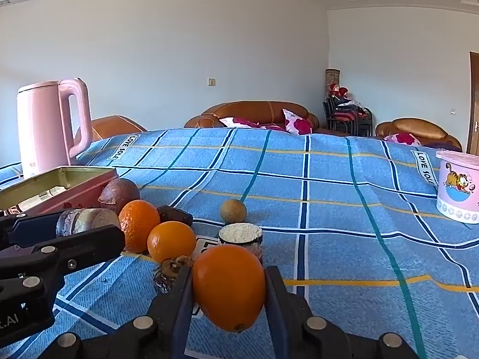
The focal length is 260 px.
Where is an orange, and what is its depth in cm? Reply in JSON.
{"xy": [229, 280], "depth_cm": 10.1}
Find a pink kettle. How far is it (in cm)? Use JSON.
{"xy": [44, 116], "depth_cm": 41.1}
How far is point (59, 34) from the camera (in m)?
1.590
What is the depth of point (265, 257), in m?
0.210
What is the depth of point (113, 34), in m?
1.912
